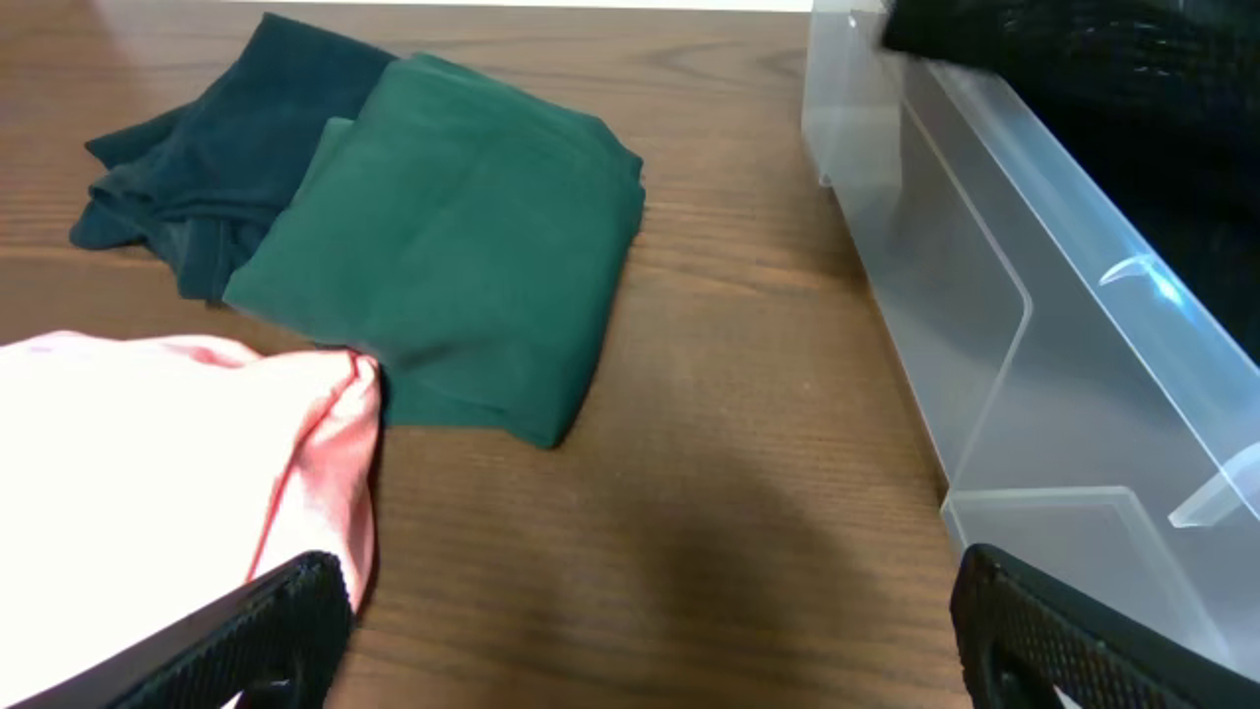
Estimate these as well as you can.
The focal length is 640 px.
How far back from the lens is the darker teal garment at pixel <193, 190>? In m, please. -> About 0.321 m
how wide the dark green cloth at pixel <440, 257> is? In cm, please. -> About 12.4 cm
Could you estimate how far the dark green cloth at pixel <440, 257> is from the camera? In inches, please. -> About 9.4 in
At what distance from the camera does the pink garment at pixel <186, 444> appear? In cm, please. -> About 20.1 cm
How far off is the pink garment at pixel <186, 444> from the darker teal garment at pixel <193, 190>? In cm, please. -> About 18.3 cm
